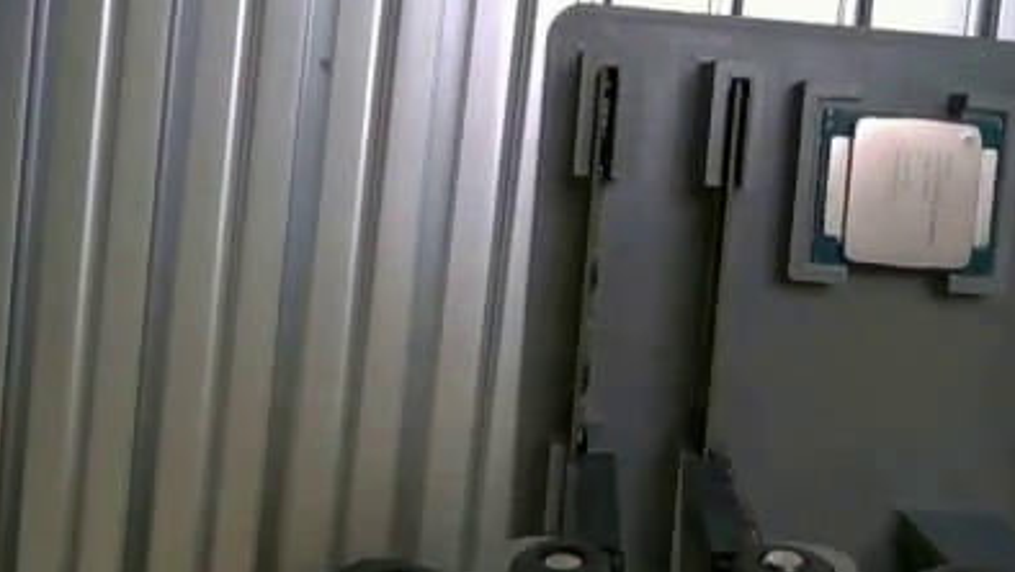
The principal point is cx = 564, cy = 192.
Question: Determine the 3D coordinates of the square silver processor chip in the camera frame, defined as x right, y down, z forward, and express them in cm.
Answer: [10.0, -0.7, 29.2]

